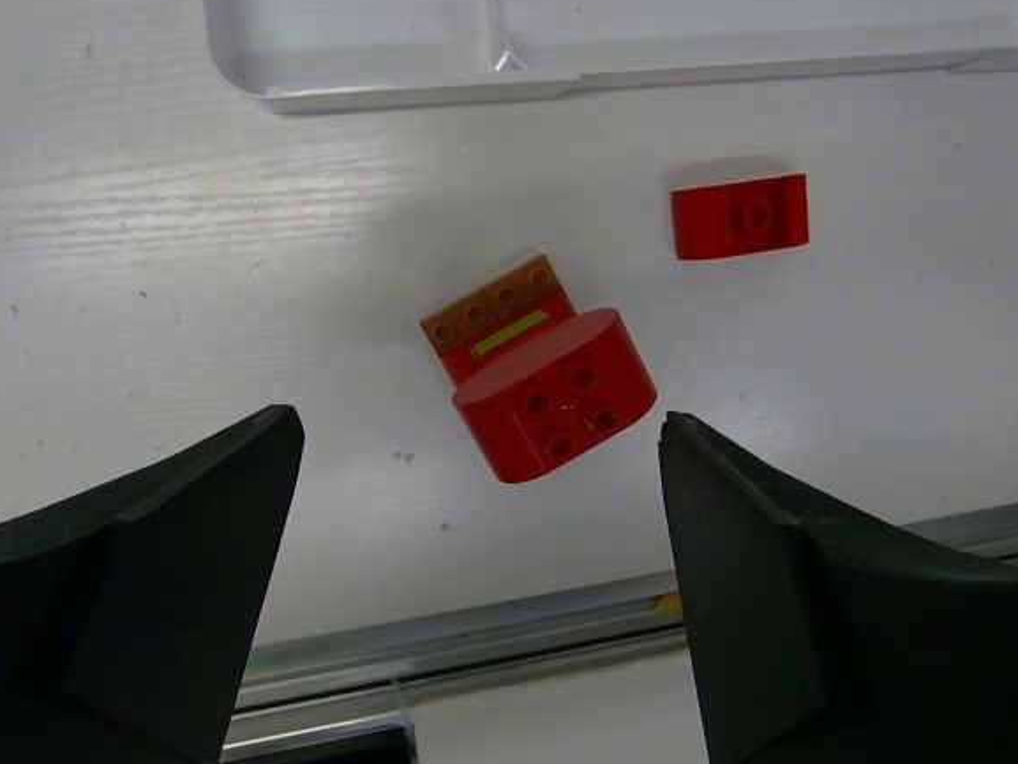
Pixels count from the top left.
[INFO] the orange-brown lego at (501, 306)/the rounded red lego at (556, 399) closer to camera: rounded red lego
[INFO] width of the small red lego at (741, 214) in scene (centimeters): 3.3
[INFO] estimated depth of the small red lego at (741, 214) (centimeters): 30.4
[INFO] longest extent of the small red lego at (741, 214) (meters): 0.060
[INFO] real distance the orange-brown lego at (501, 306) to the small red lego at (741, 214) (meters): 0.113
